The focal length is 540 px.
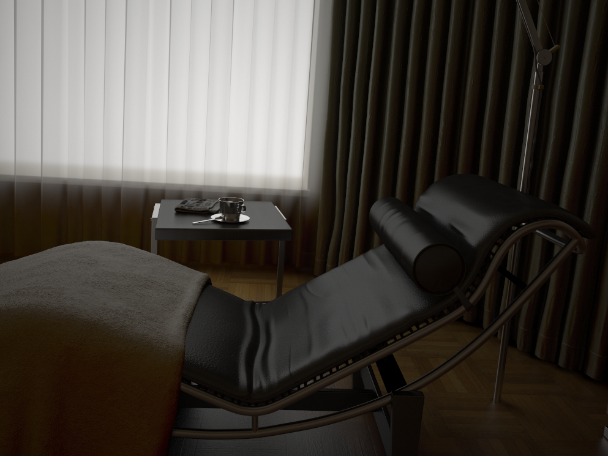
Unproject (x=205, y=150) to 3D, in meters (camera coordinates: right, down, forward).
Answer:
(-0.54, -0.43, 2.94)

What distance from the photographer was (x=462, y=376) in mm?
2115

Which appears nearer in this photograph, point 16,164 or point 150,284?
point 150,284

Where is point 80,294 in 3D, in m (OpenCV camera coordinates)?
(-0.54, 0.16, 1.34)

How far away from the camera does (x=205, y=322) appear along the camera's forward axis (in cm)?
153

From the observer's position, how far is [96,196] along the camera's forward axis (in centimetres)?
300

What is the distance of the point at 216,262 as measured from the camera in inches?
122

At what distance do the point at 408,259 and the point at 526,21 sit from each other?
906mm

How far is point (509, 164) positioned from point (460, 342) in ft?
2.63

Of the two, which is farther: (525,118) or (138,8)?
(138,8)

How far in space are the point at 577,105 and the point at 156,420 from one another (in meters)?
1.83

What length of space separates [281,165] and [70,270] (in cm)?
170

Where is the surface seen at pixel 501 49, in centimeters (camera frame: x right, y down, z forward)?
(84, -76, 224)

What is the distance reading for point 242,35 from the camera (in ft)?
9.31

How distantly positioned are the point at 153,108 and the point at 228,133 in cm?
42

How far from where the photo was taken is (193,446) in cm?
162

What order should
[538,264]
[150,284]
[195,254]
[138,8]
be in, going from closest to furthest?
1. [150,284]
2. [538,264]
3. [138,8]
4. [195,254]

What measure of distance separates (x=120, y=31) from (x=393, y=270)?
209 centimetres

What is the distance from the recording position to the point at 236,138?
9.78 feet

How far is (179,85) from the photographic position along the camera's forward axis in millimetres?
2871

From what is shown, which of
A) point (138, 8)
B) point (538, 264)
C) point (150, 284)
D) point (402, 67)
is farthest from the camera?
point (138, 8)

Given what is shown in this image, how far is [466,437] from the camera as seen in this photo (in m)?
1.74

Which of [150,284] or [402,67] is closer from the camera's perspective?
[150,284]
